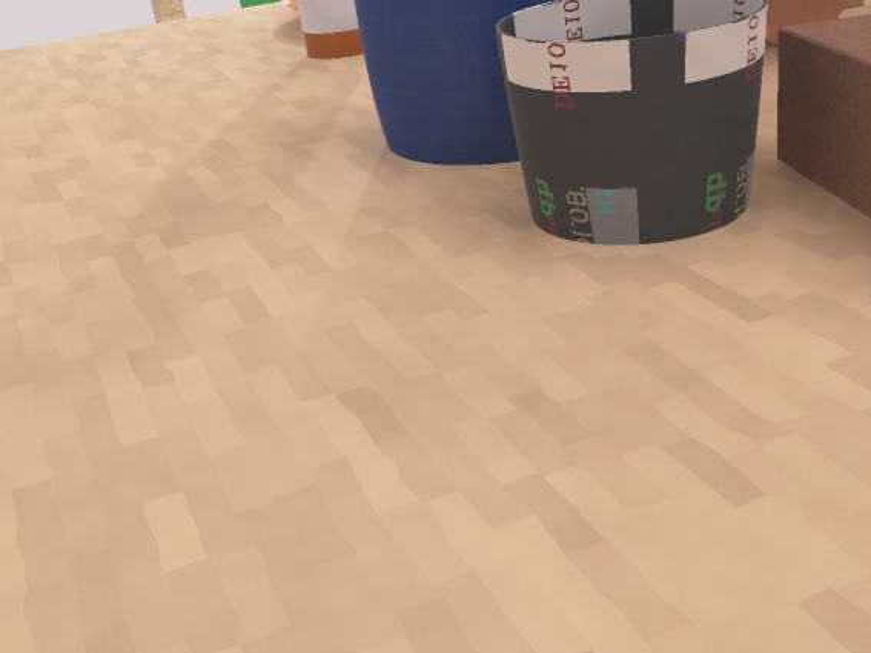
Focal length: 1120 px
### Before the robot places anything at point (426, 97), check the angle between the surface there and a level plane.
~85 deg

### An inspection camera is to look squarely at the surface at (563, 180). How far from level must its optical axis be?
~6 deg

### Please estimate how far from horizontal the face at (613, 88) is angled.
~86 deg

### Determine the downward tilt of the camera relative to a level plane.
~24 deg

